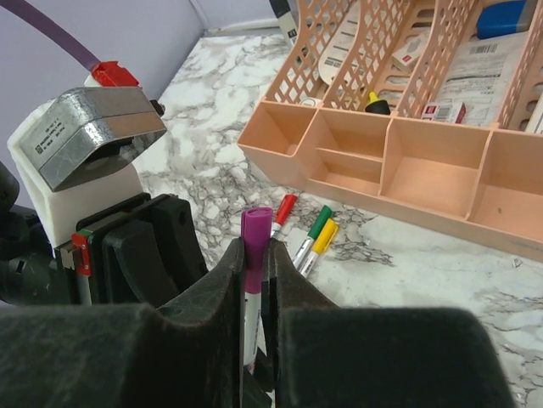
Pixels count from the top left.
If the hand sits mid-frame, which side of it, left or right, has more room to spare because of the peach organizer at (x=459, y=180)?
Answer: left
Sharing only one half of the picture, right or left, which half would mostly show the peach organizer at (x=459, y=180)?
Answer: right
